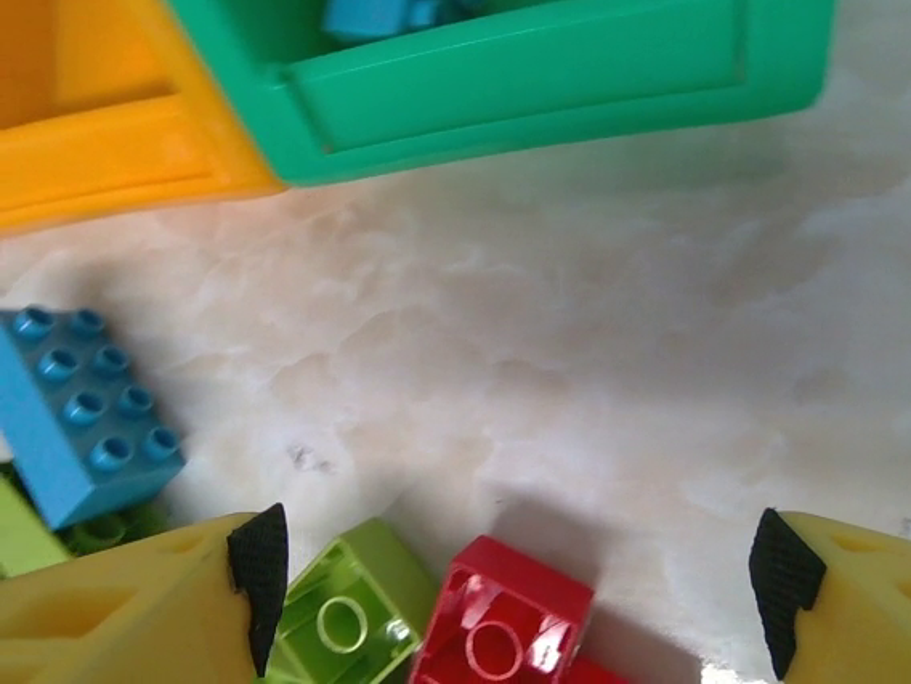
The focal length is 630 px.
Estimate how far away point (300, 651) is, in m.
0.156
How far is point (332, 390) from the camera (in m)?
0.181
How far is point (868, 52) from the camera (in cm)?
14.3
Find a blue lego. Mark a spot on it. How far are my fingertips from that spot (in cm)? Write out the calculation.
Where the fingertips would meet: at (517, 544), depth ≈ 9.3 cm
Blue lego: at (93, 450), depth ≈ 17.1 cm
Ahead = object depth - fingertip depth = 17.1 - 9.3 = 7.8 cm
Right of the fingertips ≈ -11.6 cm
Down from the fingertips ≈ 0.4 cm
Distance = √(ahead² + right² + down²) = √(7.8² + (-11.6)² + 0.4²) = 14.0 cm
